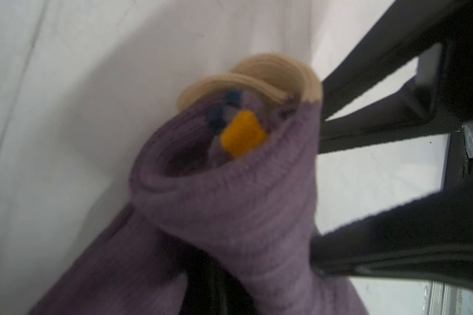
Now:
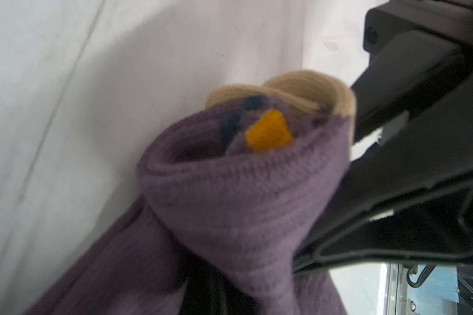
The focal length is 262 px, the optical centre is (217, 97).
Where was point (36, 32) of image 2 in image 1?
out of view
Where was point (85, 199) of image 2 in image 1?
[52, 211]
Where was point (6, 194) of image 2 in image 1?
out of view
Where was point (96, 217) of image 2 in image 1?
[67, 227]
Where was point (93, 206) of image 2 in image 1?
[62, 217]
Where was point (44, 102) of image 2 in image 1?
out of view
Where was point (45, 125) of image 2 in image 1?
out of view
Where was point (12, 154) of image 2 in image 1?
out of view
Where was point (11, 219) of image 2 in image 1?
out of view
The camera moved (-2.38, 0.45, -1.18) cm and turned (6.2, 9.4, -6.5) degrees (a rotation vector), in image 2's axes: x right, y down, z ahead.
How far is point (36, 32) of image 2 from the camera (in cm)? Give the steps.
Match in image 1: out of view, so can't triangulate
Depth by eye ≈ 6.7 cm
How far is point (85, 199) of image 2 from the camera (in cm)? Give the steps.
Match in image 1: (52, 211)
Lens distortion: small, but non-square pixels can throw off triangulation
Depth by eye ≈ 7.2 cm
